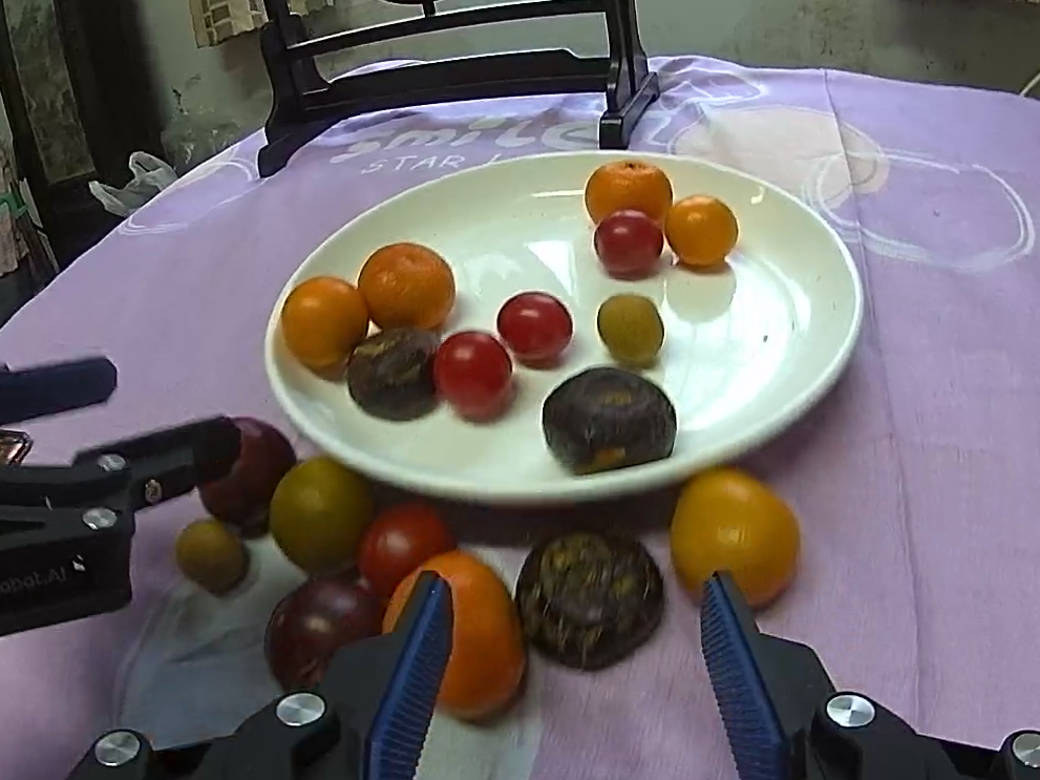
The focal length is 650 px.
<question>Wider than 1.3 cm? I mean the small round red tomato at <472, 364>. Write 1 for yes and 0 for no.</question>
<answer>1</answer>
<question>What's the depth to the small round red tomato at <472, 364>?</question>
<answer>23.2 cm</answer>
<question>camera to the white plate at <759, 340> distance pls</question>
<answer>26.2 cm</answer>
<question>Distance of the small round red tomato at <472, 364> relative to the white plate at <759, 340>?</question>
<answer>11.8 cm</answer>
